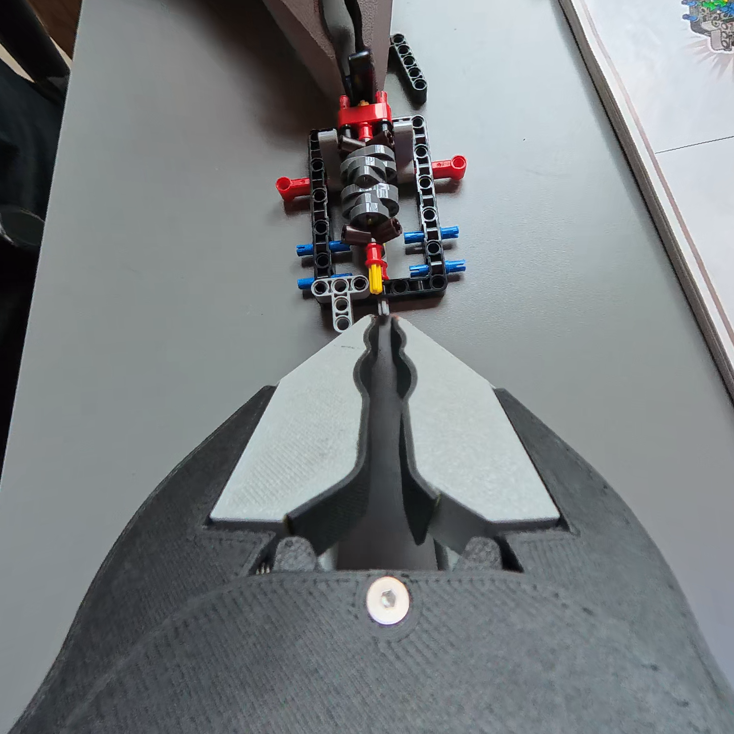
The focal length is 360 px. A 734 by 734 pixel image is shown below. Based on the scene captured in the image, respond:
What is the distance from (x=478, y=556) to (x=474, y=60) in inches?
8.96

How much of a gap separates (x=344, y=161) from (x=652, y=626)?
158mm

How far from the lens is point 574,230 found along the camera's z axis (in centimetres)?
15.2

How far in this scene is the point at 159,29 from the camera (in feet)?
0.68

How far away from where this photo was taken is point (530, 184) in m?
0.16

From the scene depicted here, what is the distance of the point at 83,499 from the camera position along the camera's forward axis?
0.512 ft

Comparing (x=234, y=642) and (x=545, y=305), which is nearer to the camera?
(x=234, y=642)

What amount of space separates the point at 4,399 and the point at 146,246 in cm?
18.2

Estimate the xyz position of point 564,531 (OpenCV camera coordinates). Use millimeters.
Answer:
(35, 29, 62)

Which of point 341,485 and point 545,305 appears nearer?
point 341,485

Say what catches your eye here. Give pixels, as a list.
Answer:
- thin grey axle (382, 307)

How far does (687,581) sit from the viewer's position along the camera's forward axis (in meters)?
0.12

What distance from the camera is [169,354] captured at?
165 millimetres

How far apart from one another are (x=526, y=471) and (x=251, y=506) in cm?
5.4

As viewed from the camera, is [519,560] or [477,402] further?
[477,402]

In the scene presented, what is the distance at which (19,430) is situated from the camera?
6.54 inches

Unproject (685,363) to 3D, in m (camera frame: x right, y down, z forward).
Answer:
(0.127, -0.002, 0.135)

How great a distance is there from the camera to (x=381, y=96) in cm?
15.1
